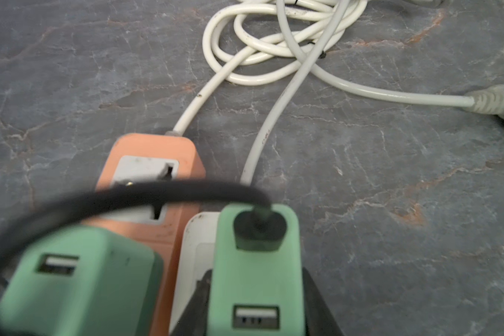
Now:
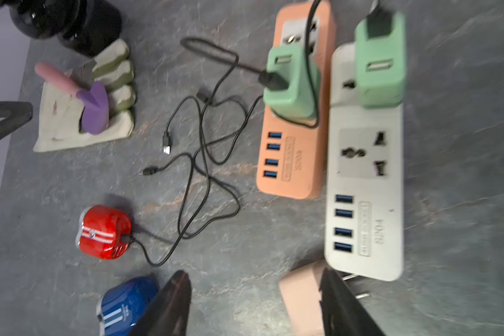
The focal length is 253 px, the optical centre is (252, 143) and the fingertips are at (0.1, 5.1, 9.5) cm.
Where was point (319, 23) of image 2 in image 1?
[177, 169]
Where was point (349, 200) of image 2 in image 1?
out of view
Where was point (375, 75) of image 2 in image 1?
out of view
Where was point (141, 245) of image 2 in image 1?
out of view
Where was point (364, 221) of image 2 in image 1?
out of view
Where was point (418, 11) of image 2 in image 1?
[303, 176]
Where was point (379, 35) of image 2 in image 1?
[258, 244]
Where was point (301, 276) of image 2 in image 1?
out of view
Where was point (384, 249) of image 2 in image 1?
out of view
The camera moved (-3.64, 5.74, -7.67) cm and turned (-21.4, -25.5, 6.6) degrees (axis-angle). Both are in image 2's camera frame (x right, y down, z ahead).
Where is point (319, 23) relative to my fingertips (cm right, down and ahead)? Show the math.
Same point in image 1: (177, 169)
Lens distortion: small, but non-square pixels can throw off triangulation
Estimated depth ≈ 21.4 cm
Right of the camera ≈ 5.6 cm
Down from the camera ≈ -9.5 cm
Offset = (right, down, depth) - fingertips = (5.6, -9.5, 21.4) - (0.1, 5.1, 9.5) = (5.5, -14.6, 11.9) cm
If I closed now, would that point be between the fingertips? no
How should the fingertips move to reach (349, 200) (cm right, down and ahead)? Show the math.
Same point in image 1: out of view, so can't triangulate
Estimated depth ≈ 18.3 cm
Right of the camera ≈ 7.0 cm
Down from the camera ≈ 3.9 cm
Offset = (right, down, depth) - fingertips = (7.0, 3.9, 18.3) - (0.1, 5.1, 9.5) = (6.9, -1.2, 8.8) cm
If I closed now, would that point be between the fingertips? no
